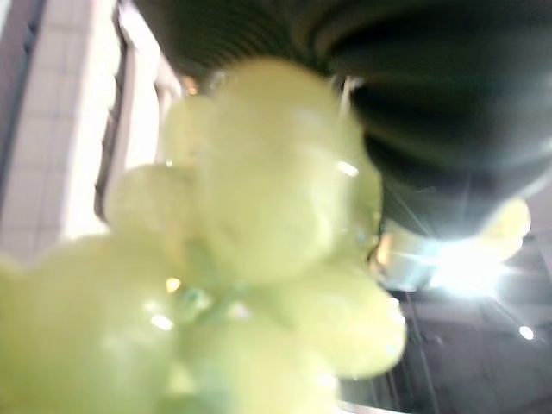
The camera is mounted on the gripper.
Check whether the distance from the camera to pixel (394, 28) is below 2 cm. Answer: no
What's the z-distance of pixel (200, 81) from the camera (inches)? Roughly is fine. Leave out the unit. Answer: 3
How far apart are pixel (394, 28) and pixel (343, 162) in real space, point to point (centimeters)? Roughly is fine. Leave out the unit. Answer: 4
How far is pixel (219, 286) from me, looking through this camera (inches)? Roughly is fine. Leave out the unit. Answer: 4
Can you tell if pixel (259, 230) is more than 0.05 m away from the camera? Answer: yes
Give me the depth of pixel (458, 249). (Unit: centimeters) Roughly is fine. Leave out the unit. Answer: 7
